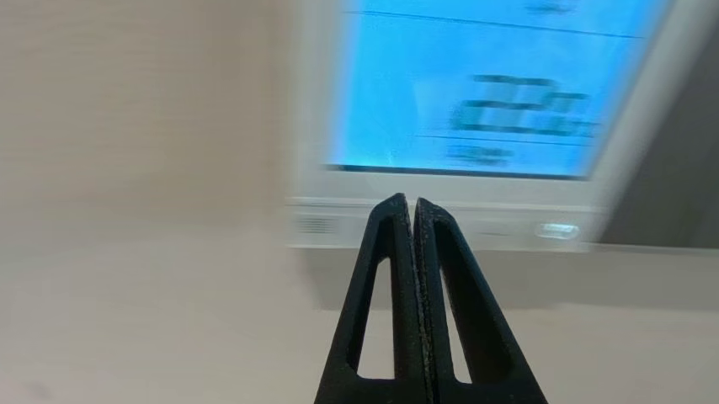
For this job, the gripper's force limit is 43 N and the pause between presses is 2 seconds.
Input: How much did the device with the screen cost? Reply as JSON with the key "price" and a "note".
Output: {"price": null, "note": "The photo can't show what the device cost."}
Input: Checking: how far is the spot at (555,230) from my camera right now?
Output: 14.8cm
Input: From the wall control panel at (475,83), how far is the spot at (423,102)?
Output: 1.2cm
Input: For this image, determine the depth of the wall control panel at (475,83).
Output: 12.0cm
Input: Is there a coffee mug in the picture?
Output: No, there is no coffee mug in the picture.
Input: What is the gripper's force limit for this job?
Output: 43 N
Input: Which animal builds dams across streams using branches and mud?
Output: Beavers build dams across streams using branches and mud.
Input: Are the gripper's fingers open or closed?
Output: The gripper's fingers are closed, with their tips together.
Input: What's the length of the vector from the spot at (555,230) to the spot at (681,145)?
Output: 3.7cm
